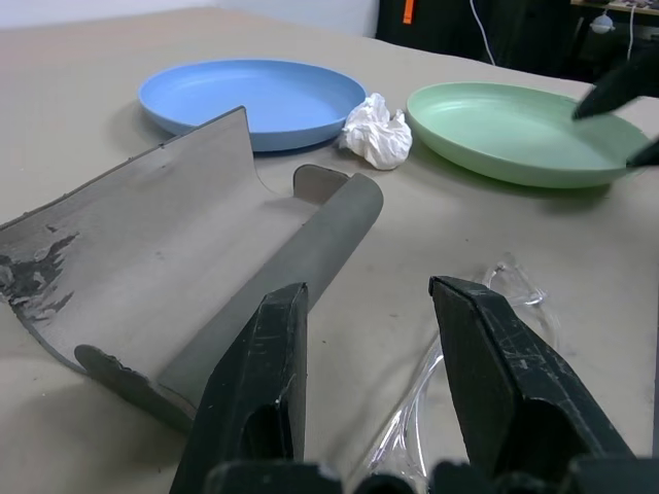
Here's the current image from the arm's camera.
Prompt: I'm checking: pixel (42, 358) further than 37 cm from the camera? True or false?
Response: false

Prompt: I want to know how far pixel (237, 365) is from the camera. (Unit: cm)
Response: about 7.0 cm

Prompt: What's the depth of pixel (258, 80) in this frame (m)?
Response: about 0.401 m

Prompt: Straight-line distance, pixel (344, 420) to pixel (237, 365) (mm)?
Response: about 88 mm

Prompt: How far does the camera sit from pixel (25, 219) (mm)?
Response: about 134 mm

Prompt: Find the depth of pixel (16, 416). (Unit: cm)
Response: about 13.5 cm

